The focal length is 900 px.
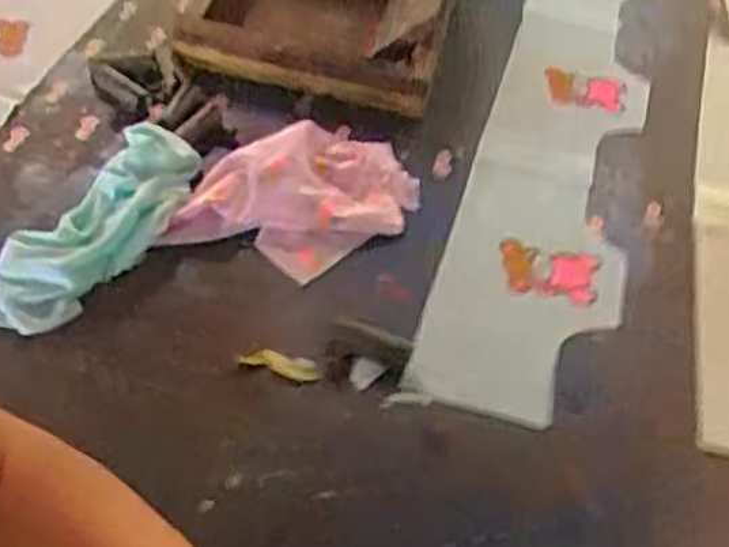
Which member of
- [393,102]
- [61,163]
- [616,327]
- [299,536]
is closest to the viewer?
[299,536]

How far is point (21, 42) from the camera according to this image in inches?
37.46

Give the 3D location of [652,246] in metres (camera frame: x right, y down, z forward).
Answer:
(0.267, -0.025, 0.826)

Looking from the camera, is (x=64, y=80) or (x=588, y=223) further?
(x=64, y=80)

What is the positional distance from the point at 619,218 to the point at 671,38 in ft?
0.90

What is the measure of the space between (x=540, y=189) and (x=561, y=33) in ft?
0.89

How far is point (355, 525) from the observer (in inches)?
23.89

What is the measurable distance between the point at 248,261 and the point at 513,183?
0.910ft

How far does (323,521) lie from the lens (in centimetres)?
60.9

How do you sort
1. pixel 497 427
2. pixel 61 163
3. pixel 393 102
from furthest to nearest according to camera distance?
pixel 393 102
pixel 61 163
pixel 497 427

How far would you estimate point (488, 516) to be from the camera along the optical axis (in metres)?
0.61

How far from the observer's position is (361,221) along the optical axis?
2.570 ft

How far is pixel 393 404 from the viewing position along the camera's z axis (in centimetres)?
67.4

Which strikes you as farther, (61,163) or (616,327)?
(61,163)

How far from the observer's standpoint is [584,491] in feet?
2.07

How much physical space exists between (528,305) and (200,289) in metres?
0.27

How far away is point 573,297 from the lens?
29.70 inches

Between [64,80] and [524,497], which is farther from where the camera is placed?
[64,80]

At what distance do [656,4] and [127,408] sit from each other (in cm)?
80.4

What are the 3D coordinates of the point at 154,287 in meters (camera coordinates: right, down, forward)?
(-0.172, 0.012, 0.738)

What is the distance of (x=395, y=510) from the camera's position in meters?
0.61

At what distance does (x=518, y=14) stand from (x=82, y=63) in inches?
19.22

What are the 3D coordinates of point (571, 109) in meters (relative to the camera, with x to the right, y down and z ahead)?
(0.228, -0.180, 0.978)
